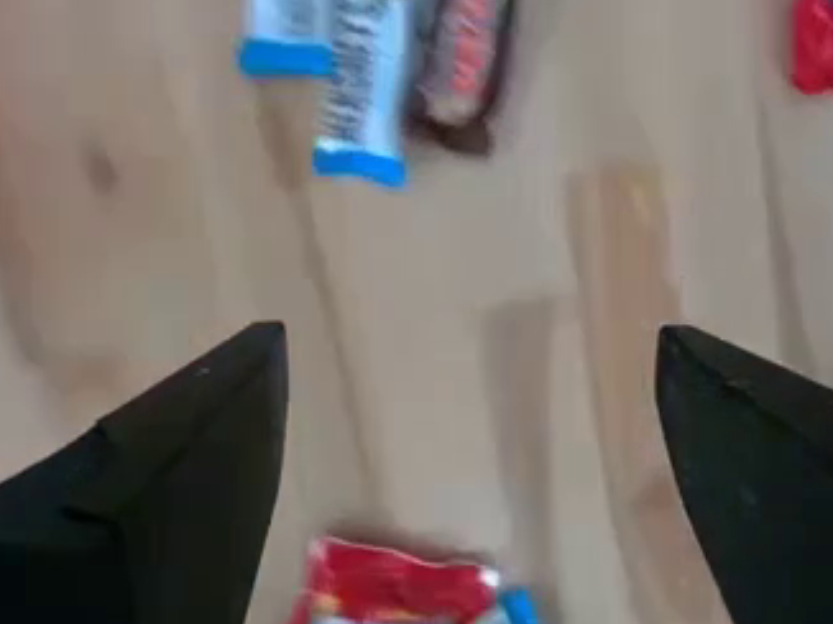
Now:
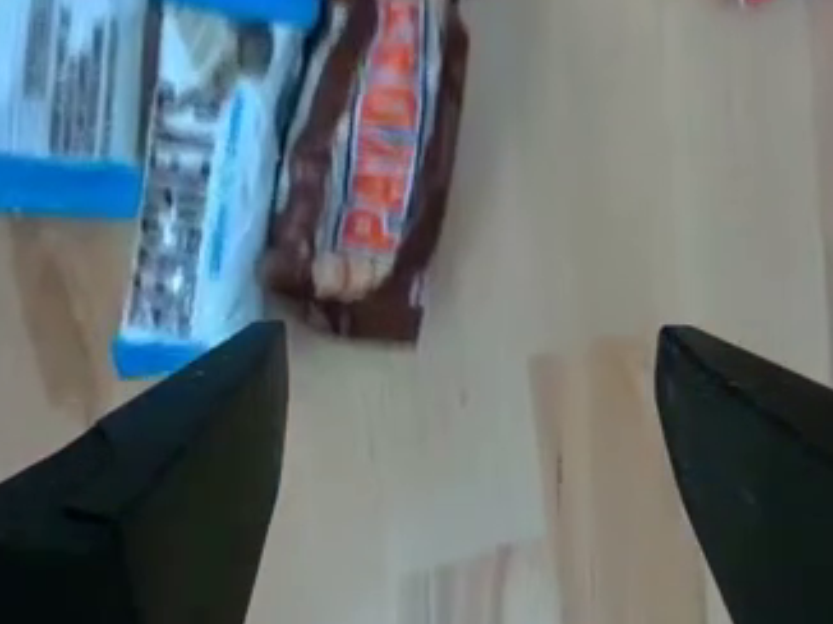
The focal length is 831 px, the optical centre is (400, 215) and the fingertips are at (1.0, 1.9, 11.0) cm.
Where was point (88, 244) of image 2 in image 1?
[298, 89]
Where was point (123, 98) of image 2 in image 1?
[323, 7]
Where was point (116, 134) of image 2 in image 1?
[319, 27]
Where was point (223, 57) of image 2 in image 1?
out of view
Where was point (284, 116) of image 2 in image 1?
[414, 17]
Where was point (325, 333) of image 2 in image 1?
[439, 146]
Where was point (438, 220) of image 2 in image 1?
[504, 76]
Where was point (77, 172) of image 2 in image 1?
[298, 49]
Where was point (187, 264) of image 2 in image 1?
[361, 103]
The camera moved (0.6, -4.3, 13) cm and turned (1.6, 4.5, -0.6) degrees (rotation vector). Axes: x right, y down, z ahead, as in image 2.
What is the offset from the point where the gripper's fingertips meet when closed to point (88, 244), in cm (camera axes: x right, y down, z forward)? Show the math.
Match in image 1: (298, 89)
Lens distortion: small
Corrected for the turn = (298, 89) rotated by (-1.6, -4.5, 0.6) degrees = (233, 110)
Shift in x = 233 - 88 = 145 px
Pixels from centre = 233 - 400 = -167 px
Depth = (focal length · move right - pixels from centre · move ahead) / shift = (831 · 0.6 - (-167) · 13) / 145 = (498.6 - (-2171)) / 145 = 2669.6 / 145 = 18.4 cm
Right of the camera = (x - centre x) · depth / focal length = (88 - 400) · 18.4 / 831 = -6.9 cm
Down from the camera = (y - centre y) · depth / focal length = (244 - 215) · 18.4 / 831 = 0.6 cm
From the fingertips = (right, down, depth) - fingertips = (-6.9, 0.6, 18.4) - (1.0, 1.9, 11.0) = (-7.9, -1.3, 7.4) cm
Between the fingers? no
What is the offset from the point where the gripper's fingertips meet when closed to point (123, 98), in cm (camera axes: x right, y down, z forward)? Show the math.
Match in image 1: (323, 7)
Lens distortion: small
Corrected for the turn = (323, 7) rotated by (-1.6, -4.5, 0.6) degrees = (259, 28)
Shift in x = 259 - 123 = 136 px
Pixels from centre = 259 - 400 = -141 px
Depth = (focal length · move right - pixels from centre · move ahead) / shift = (831 · 0.6 - (-141) · 13) / 136 = (498.6 - (-1833)) / 136 = 2331.6 / 136 = 17.1 cm
Right of the camera = (x - centre x) · depth / focal length = (123 - 400) · 17.1 / 831 = -5.7 cm
Down from the camera = (y - centre y) · depth / focal length = (98 - 215) · 17.1 / 831 = -2.4 cm
From the fingertips = (right, down, depth) - fingertips = (-5.7, -2.4, 17.1) - (1.0, 1.9, 11.0) = (-6.7, -4.3, 6.1) cm
Between the fingers? no
